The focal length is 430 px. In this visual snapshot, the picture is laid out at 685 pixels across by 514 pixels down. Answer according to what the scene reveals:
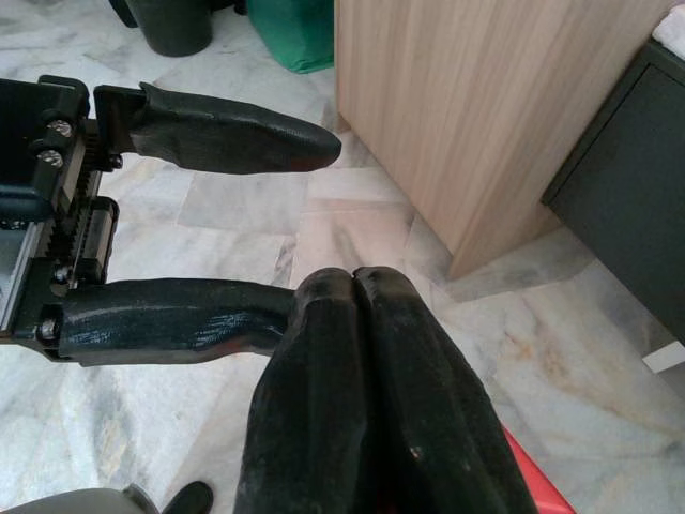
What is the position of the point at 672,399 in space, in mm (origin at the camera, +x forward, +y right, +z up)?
(882, 683, -302)

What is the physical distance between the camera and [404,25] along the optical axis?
30.01 inches

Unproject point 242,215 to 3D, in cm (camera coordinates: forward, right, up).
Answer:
(109.9, -25.1, 9.4)

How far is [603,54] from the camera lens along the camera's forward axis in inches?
22.25

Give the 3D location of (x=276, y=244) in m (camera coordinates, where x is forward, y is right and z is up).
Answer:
(1.052, -0.157, 0.020)

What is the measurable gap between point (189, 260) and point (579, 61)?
0.865m

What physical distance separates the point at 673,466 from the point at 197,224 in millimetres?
1139

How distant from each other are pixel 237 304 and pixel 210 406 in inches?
32.53

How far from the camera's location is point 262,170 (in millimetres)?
162

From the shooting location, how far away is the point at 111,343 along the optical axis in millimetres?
108

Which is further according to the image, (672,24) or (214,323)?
(672,24)

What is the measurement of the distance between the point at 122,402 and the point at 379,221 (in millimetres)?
692

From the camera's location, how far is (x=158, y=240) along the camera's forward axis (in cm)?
106.4

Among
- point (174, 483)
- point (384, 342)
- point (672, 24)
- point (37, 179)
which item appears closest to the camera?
point (384, 342)

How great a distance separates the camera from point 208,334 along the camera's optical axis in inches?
4.38

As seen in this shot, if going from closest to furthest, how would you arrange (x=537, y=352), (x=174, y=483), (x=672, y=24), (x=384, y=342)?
(x=384, y=342), (x=672, y=24), (x=174, y=483), (x=537, y=352)

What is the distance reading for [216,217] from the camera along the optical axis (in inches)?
43.16

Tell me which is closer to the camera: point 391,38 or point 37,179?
point 37,179

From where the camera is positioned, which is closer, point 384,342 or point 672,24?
point 384,342

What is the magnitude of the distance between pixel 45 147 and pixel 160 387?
34.42 inches

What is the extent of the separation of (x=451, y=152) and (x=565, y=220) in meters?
0.264

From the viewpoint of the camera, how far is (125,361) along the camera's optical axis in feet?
0.371

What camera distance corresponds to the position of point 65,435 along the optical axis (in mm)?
829
